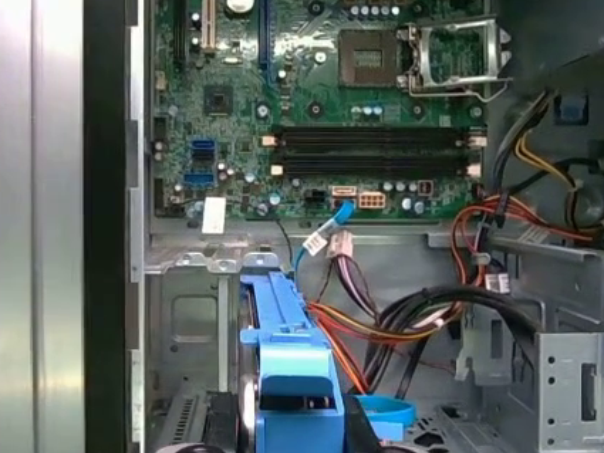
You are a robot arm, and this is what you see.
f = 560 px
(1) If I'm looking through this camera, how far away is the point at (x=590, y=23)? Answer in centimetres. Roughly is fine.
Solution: 31
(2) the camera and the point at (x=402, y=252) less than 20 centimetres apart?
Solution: No
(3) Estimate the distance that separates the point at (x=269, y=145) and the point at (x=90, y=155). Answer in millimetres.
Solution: 169
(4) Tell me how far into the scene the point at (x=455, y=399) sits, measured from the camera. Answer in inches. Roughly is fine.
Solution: 18
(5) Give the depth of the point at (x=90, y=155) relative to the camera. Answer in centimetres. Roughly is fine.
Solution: 25
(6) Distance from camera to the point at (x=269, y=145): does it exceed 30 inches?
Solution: No
